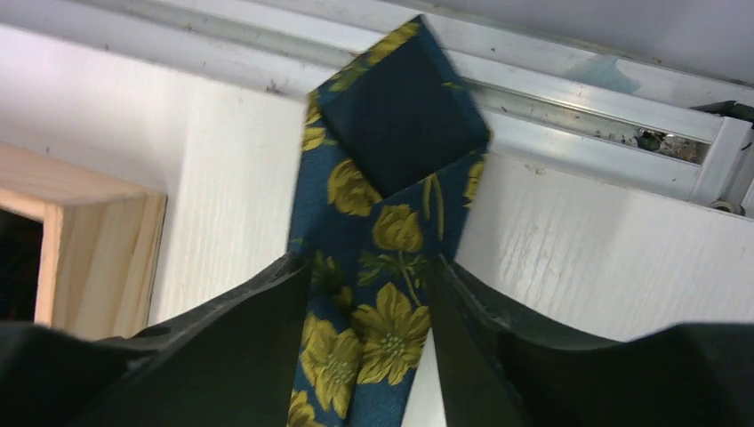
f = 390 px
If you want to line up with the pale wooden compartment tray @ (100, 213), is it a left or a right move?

Left.

